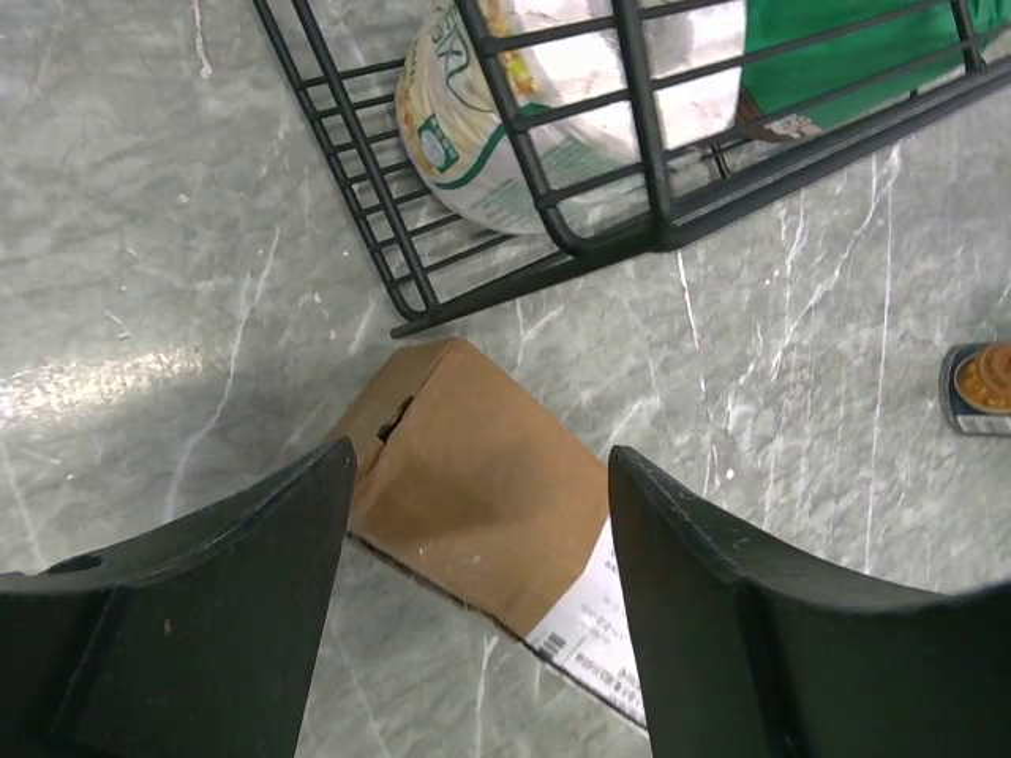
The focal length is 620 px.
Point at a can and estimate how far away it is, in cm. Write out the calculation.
Pixel: (973, 370)
Endpoints: (975, 343), (975, 435)
Span in the image = 435 - 343 = 92 px
Actual span ~ 6.9 cm
Depth = focal length * actual span / span in the image = 620 * 6.9 / 92 = 46.5 cm
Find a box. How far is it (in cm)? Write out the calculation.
Pixel: (479, 493)
Endpoints: (469, 606), (578, 441)
Span in the image = sqrt((578 - 469)**2 + (606 - 441)**2) = 198 px
Actual span ~ 6.6 cm
Depth = focal length * actual span / span in the image = 620 * 6.6 / 198 = 20.7 cm
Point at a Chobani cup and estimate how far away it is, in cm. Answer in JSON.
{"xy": [462, 153], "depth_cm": 22.5}
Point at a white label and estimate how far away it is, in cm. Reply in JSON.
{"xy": [580, 635], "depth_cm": 21.4}
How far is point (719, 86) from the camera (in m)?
0.208
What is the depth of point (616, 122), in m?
0.187
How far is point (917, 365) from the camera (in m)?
0.454
